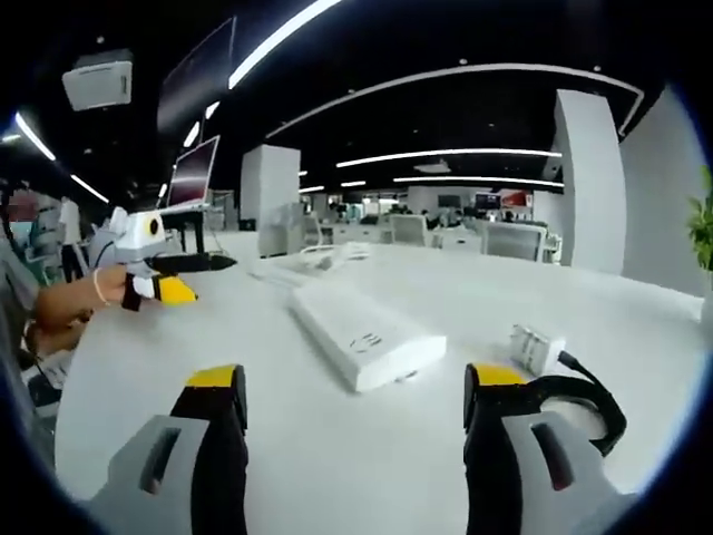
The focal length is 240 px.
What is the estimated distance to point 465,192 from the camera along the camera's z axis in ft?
15.51

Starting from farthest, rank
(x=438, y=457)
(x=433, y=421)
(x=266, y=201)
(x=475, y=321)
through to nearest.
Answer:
(x=266, y=201)
(x=475, y=321)
(x=433, y=421)
(x=438, y=457)

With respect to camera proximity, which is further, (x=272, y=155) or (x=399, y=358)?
(x=272, y=155)

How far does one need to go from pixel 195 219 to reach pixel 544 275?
1.22 m

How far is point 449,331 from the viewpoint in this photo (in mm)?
273

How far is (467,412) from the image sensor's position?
0.260 feet

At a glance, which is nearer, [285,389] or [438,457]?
[438,457]

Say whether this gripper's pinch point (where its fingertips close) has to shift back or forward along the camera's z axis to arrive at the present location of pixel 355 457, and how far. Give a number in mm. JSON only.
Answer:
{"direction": "back", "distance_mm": 23}

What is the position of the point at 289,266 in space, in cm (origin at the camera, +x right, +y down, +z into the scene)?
(-17.6, 0.5, 60.7)

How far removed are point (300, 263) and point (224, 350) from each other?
426mm

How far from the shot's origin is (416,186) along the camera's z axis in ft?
16.34

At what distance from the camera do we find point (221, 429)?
0.174 feet

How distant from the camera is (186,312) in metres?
0.28

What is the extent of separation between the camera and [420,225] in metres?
2.27

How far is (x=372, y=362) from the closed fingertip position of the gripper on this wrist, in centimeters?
4.3

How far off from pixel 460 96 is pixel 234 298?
11.341ft

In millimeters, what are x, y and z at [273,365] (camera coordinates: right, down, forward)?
(-77, 94, 198)

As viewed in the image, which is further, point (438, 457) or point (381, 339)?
point (381, 339)

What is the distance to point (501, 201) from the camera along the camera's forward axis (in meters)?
4.28

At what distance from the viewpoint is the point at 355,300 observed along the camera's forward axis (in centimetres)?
28.5

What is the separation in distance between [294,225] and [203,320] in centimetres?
344.4

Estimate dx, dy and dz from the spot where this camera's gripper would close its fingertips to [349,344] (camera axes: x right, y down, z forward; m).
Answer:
(-0.016, 0.014, 0.067)

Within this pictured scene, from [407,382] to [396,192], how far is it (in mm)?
5208

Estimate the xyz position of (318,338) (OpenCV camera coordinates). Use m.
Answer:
(-0.039, 0.078, 0.239)

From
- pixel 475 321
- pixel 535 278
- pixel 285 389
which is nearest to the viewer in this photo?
pixel 285 389

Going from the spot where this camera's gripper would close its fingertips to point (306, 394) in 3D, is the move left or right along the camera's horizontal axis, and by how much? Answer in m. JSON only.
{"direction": "left", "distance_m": 0.049}

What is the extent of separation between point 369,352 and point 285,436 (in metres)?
0.09
